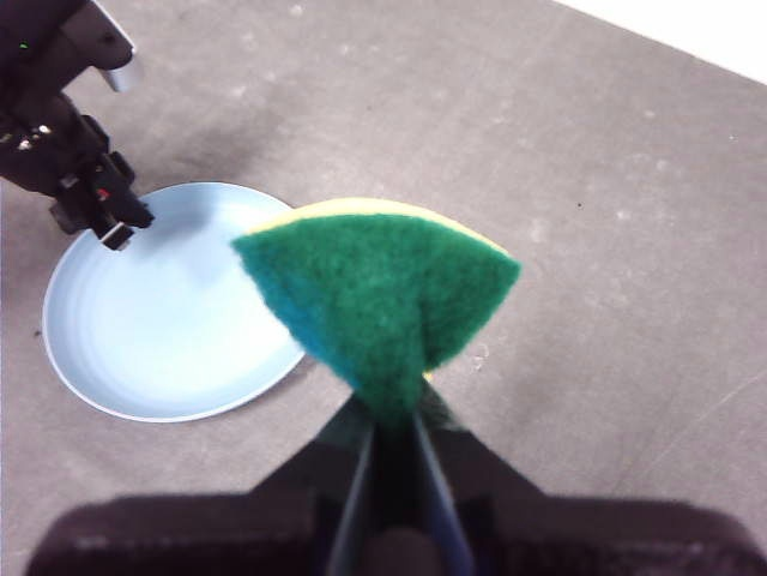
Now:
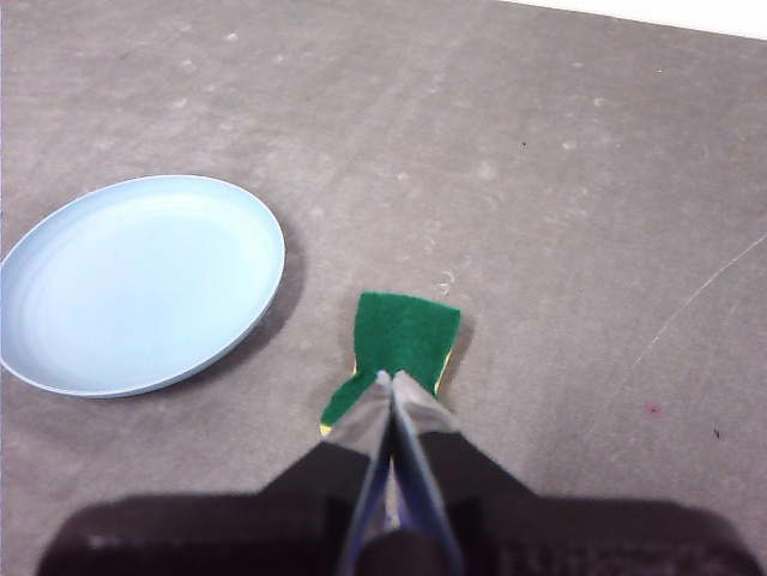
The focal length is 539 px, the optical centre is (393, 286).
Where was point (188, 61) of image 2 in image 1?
[250, 35]
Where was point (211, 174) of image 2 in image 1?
[265, 188]
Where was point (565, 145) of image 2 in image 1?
[619, 214]
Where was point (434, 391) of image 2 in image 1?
hidden
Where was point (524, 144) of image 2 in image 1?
[579, 205]
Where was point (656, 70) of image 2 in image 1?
[727, 135]
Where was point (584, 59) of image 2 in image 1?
[657, 107]
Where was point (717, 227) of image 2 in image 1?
[747, 338]
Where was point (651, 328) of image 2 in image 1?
[663, 440]
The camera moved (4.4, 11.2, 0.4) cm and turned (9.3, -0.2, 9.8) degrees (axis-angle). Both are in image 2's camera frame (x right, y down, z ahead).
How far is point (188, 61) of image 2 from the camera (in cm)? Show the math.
Match in image 1: (250, 35)
Lens distortion: small
Without the rotation = (250, 35) rotated by (-9.3, 0.2, -9.8) degrees = (229, 160)
Disparity in y = 160 − 61 = 99 px
Pixels from centre = 160 − 286 = -126 px
Depth = (focal length × move down − pixels from centre × move ahead) / disparity = (539 × 11.2 − (-126) × 0.4) / 99 = (6036.8 − (-50.4)) / 99 = 6087.2 / 99 = 61.5 cm
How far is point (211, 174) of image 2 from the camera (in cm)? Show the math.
Match in image 1: (265, 188)
Lens distortion: small
Without the rotation = (265, 188) rotated by (-9.3, 0.2, -9.8) degrees = (261, 299)
Disparity in y = 299 − 174 = 125 px
Pixels from centre = 299 − 286 = 13 px
Depth = (focal length × move down − pixels from centre × move ahead) / disparity = (539 × 11.2 − 13 × 0.4) / 125 = (6036.8 − 5.2) / 125 = 6031.6 / 125 = 48.3 cm
